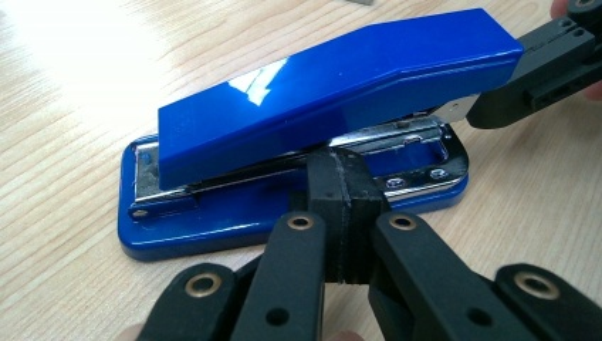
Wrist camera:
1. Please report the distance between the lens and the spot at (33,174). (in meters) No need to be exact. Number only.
0.12
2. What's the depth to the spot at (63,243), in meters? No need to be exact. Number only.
0.11
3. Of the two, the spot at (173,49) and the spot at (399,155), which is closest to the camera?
spot at (399,155)
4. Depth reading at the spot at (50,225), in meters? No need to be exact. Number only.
0.11
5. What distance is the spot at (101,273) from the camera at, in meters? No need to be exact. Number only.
0.10
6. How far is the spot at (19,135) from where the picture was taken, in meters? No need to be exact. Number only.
0.13
